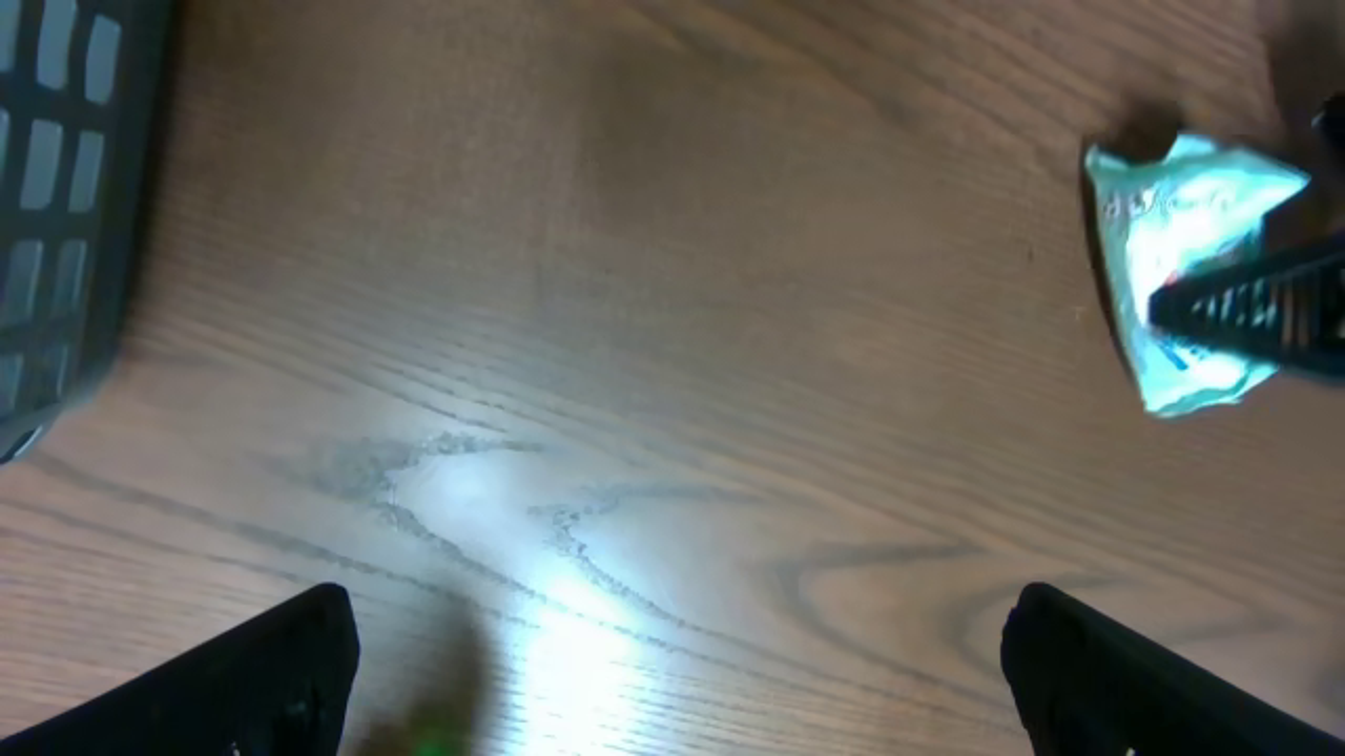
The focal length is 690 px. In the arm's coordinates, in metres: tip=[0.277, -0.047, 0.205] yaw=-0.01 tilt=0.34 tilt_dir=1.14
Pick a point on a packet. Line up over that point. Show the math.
Packet: pixel (1184, 206)
Where the gripper would land: (606, 384)
Error right in the image ≈ 0.254 m
Error up in the image ≈ 0.084 m
Image right, in the arm's axes = (cos(yaw), sin(yaw)) = (cos(-0.01), sin(-0.01)) = (1.000, -0.010)
Image up, in the arm's axes = (-sin(yaw), cos(yaw)) = (0.010, 1.000)
Move = error right × image right + error up × image up = 0.254 × (1.000, -0.010) + 0.084 × (0.010, 1.000) = (0.255, 0.081) m
Goal = tip + move = (0.277, -0.047) + (0.255, 0.081) = (0.532, 0.034) m
Length of the move = √(0.255² + 0.081²) = 0.268 m
Already lined up (within 0.02 m)? 0.268 ≥ 0.02, so no
